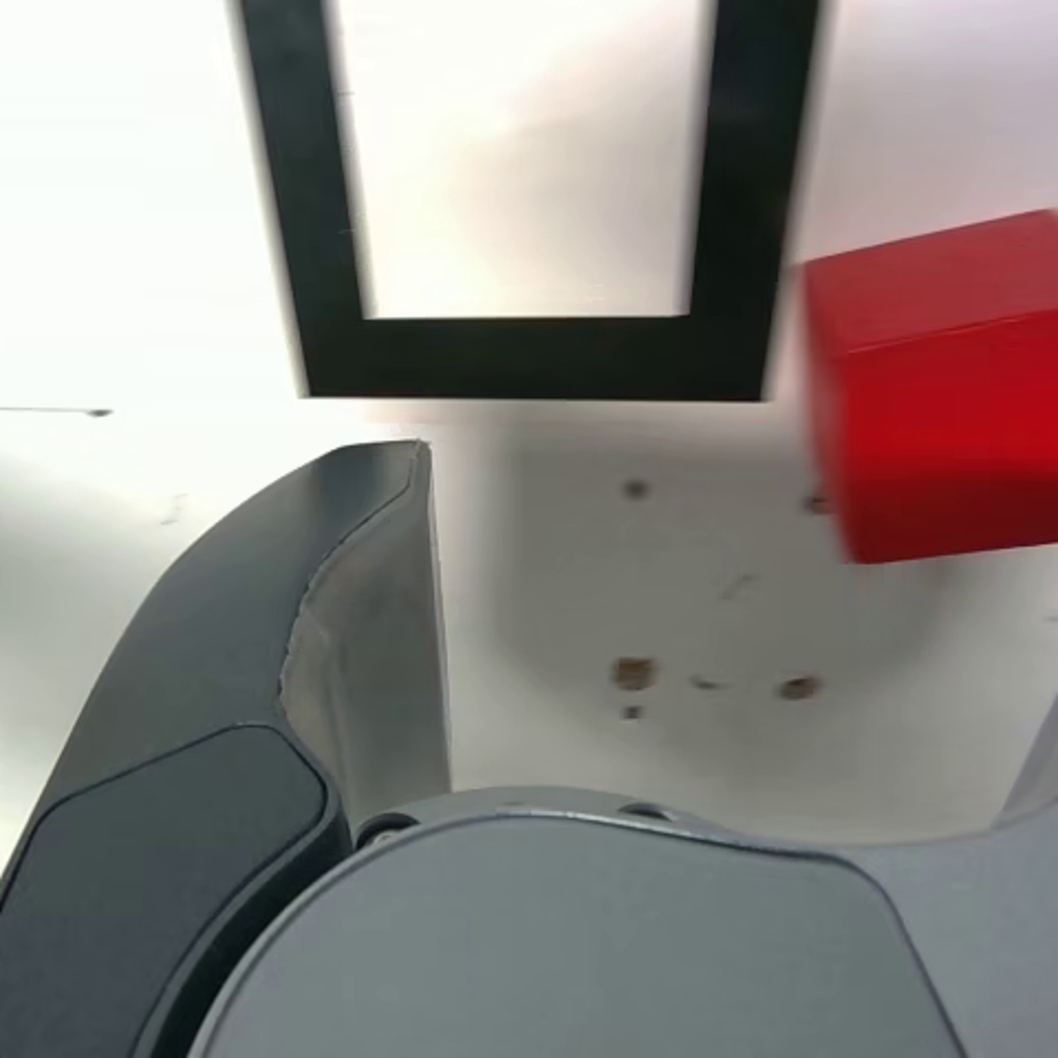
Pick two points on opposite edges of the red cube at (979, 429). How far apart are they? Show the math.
Real span: about 5.4 cm
Endpoints: (956, 227), (994, 549)
Span in the image = sqrt((994 - 956)^2 + (549 - 227)^2) = 324 px
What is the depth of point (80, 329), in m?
0.19
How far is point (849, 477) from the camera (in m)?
0.13
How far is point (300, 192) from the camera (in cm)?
16.5
